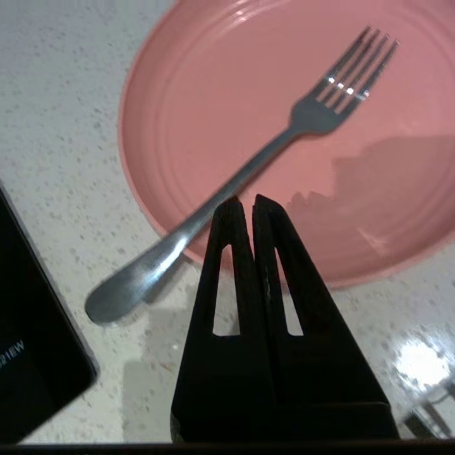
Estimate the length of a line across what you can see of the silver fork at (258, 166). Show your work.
Physical size ~ 20.3 cm
Edges: (96, 322), (386, 44)
Size in pixels = sqrt((386 - 96)**2 + (322 - 44)**2) = 402 px
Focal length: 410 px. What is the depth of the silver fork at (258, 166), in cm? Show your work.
Depth = focal length * physical size / size in pixels = 410 * 20.3 / 402 = 20.7 cm
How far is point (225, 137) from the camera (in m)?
0.227
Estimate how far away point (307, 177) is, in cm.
21.1
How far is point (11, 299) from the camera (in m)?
0.238
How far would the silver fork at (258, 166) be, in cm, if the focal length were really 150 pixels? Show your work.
Depth = focal length * physical size / size in pixels = 150 * 20.3 / 402 = 7.6 cm
